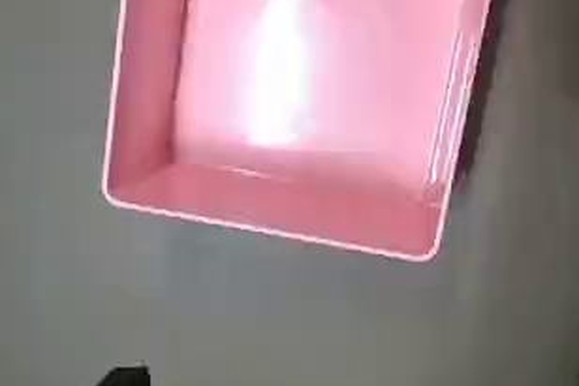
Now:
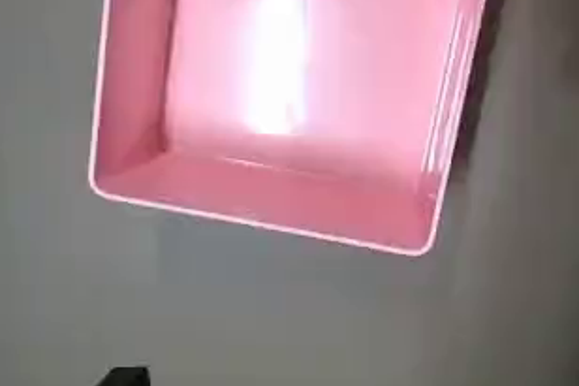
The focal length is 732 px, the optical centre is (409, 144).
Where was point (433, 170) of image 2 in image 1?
[436, 180]
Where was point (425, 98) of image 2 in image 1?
[428, 109]
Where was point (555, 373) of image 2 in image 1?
[557, 379]
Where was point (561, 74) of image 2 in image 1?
[560, 85]
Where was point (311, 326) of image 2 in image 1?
[316, 334]
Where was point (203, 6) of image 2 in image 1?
[213, 20]
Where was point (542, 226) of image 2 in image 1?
[543, 234]
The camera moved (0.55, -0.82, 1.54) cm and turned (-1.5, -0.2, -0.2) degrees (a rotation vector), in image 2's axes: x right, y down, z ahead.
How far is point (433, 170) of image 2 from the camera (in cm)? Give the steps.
In image 1: (436, 180)
Lens distortion: small
Corrected for the turn = (436, 180) rotated by (1.5, 0.2, 0.2) degrees = (438, 161)
Disparity in y = 161 − 170 = -9 px, too small to triangulate
Depth ≈ 55.9 cm
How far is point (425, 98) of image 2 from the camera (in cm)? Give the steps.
In image 1: (428, 109)
Lens distortion: small
Corrected for the turn = (428, 109) rotated by (1.5, 0.2, 0.2) degrees = (431, 90)
Disparity in y = 90 − 98 = -8 px, too small to triangulate
Depth ≈ 58.0 cm
